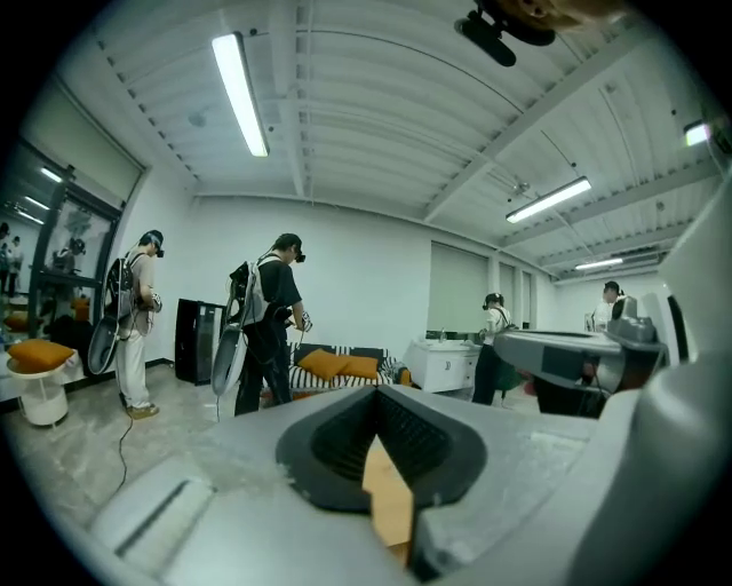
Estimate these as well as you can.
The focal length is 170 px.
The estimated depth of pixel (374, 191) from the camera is 2.29 m.
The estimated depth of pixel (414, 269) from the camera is 2.66 m.
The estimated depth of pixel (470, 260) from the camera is 3.04 m.
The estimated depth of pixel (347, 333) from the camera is 2.34 m.
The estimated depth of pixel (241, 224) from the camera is 2.09 m.
